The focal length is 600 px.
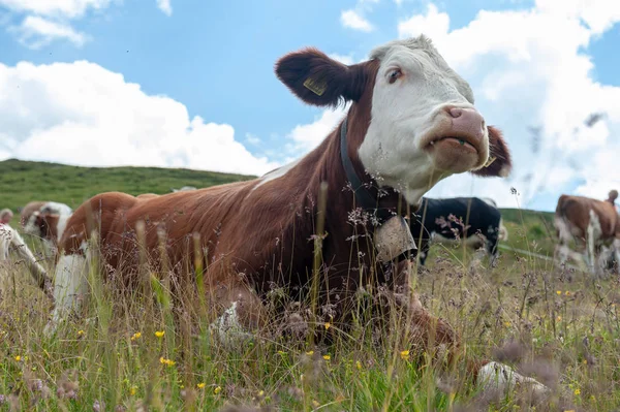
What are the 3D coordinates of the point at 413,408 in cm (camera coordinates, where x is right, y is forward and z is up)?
(41, 237, -80)

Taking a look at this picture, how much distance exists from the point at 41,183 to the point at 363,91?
44562mm

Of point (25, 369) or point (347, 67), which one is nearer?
point (25, 369)

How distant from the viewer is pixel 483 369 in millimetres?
3123

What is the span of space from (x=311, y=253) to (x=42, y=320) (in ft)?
5.64

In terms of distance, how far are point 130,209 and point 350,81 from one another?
2969 millimetres

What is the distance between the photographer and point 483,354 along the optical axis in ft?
11.5

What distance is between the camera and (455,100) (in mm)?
3428

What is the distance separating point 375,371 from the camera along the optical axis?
2.83m

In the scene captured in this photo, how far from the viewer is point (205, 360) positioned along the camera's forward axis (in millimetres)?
2865

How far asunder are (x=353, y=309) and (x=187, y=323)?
1115mm

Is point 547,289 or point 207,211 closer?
point 547,289

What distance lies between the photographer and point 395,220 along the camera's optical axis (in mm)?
3715

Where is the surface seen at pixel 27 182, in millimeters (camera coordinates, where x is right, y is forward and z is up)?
(-21021, 44562, 1768)

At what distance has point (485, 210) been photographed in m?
17.8

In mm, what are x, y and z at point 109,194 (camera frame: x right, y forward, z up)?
(-2127, 6340, 120)

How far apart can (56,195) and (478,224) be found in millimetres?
30669

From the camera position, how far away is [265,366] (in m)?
3.20

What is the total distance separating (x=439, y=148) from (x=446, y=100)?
0.38 meters

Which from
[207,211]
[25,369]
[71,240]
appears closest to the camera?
[25,369]

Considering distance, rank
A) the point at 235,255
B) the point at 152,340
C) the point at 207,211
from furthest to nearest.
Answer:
the point at 207,211 > the point at 235,255 > the point at 152,340

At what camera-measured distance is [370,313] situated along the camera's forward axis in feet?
11.5

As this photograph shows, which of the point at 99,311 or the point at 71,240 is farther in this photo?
the point at 71,240
